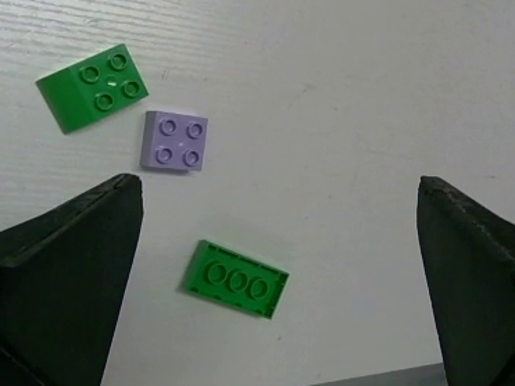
How far is the square dark green brick @ (92,89) from the end of the gripper fingers (centimetres)? Return JSON. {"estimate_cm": 17.4}
Looking at this frame, how far are the fingertips from the light purple brick @ (172,135) (centimetres)? Return JSON. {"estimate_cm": 17.1}
